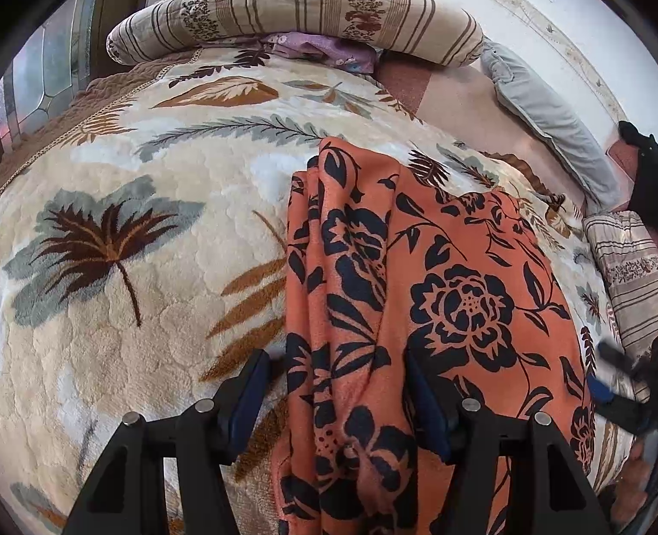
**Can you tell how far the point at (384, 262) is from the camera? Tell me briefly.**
I'd say 12.3 cm.

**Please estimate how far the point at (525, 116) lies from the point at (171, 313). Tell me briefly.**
It's about 68.7 cm.

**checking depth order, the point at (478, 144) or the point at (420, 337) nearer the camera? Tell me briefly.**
The point at (420, 337), by the look of it.

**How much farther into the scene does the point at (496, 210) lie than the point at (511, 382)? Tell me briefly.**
By about 10.2 cm.

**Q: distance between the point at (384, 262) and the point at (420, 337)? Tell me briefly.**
Roughly 3.9 cm.

